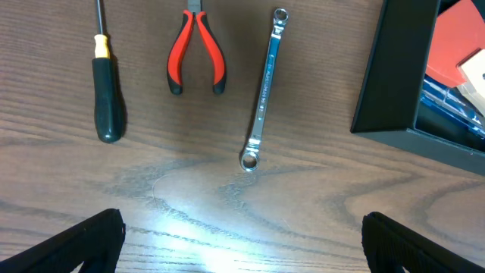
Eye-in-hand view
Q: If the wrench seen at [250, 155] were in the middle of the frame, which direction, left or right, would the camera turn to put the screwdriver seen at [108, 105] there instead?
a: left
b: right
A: a
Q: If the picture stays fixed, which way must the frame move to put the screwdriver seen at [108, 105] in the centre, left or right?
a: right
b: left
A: b
